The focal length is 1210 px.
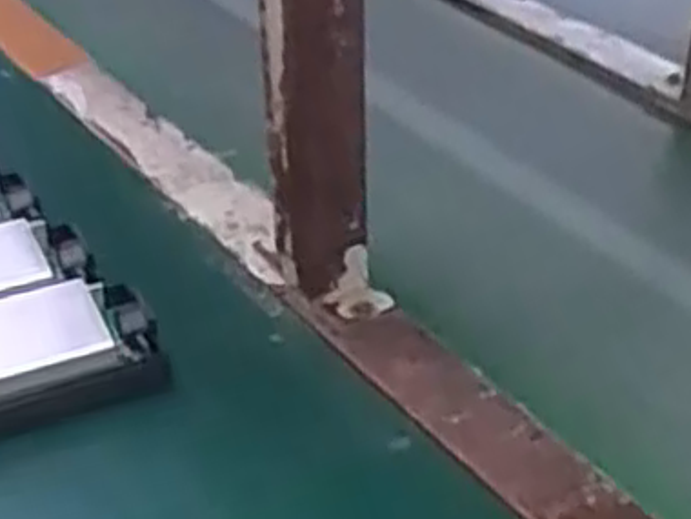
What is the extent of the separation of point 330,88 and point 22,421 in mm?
233

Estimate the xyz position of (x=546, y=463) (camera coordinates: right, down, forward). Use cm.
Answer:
(9.9, 10.0, 59.3)

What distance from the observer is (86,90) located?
948 mm

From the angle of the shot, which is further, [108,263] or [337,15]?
[108,263]

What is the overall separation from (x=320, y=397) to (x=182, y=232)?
7.41 inches

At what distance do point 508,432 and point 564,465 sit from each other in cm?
3.4

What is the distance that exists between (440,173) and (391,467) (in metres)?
0.358

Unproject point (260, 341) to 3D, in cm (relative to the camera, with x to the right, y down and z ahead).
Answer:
(-4.8, 4.7, 68.8)

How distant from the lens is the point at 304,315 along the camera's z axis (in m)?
0.705

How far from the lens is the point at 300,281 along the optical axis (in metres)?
0.705

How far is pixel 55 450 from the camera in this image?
0.622 meters

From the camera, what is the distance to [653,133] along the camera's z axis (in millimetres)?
923

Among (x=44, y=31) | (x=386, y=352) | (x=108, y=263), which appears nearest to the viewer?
(x=386, y=352)

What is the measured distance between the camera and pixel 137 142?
0.905m

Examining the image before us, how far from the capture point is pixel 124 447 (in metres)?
0.623

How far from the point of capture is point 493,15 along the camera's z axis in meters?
1.069

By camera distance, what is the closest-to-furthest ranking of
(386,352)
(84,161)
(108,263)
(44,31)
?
(386,352), (108,263), (84,161), (44,31)

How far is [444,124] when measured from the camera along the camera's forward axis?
0.938 meters

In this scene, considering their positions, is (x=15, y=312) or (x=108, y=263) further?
(x=108, y=263)

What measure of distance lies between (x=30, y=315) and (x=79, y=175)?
245mm

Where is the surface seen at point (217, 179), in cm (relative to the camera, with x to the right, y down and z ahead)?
(-8.8, -5.5, 83.1)

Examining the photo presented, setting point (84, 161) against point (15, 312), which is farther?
point (84, 161)

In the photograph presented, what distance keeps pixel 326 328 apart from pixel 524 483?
0.536ft
